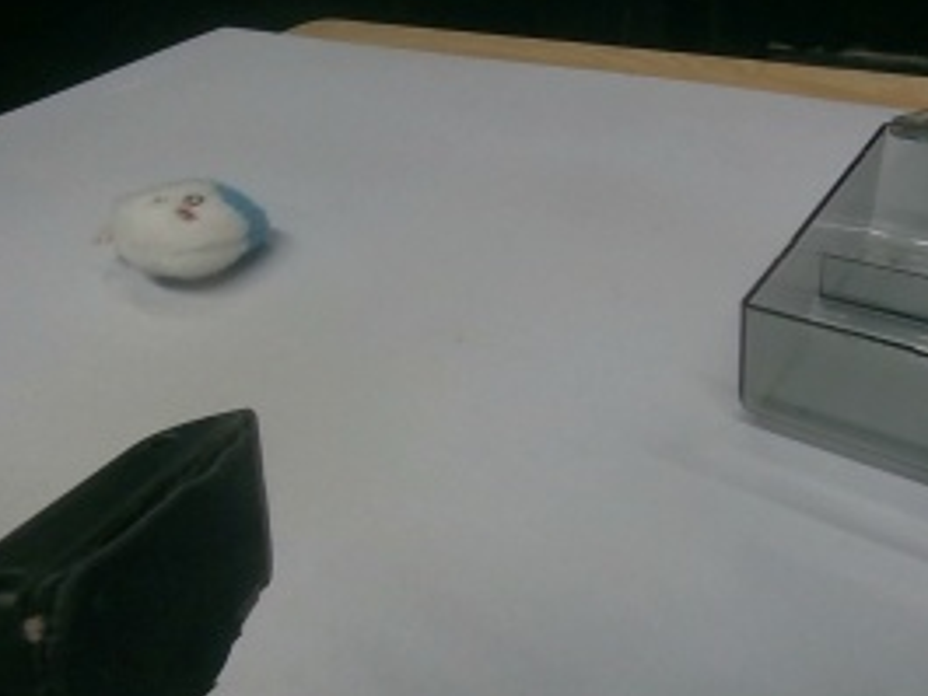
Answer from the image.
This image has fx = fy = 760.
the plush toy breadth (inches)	2.2
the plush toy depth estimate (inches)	11.9
